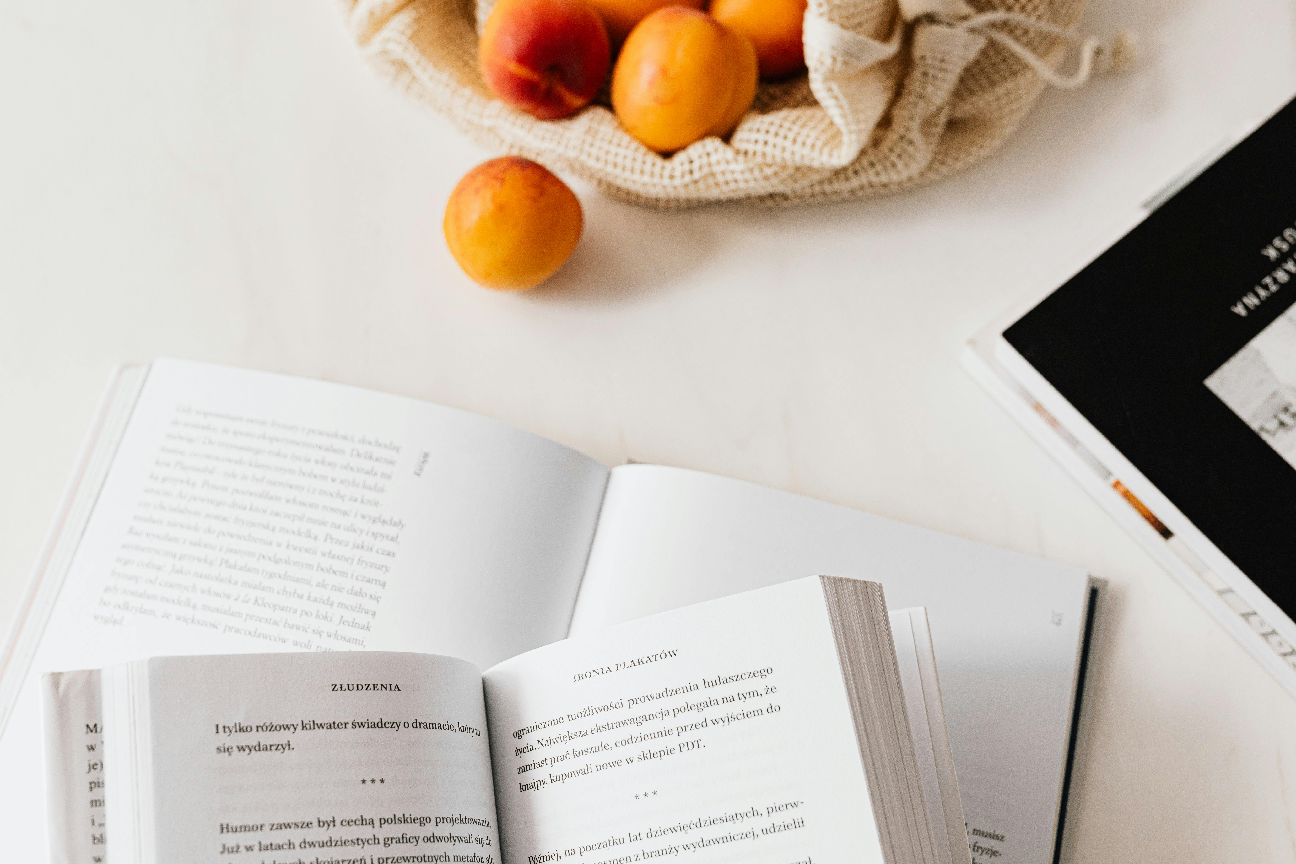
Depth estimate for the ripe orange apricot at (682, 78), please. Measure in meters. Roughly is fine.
0.40 m

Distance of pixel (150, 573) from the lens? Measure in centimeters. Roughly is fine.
37 cm

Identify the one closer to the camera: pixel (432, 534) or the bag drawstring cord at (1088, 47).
Pixel (432, 534)

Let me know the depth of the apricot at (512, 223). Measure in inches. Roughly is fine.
16 in

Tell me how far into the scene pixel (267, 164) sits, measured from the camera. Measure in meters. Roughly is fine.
0.44 m

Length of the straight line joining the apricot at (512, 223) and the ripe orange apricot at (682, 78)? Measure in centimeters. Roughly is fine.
7 cm

